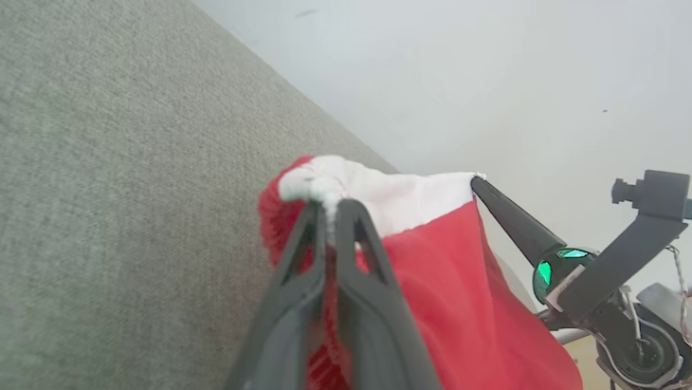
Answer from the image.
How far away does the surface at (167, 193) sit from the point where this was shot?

14.8 centimetres

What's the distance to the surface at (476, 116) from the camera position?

56.5 centimetres

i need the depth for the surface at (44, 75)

13.0 centimetres

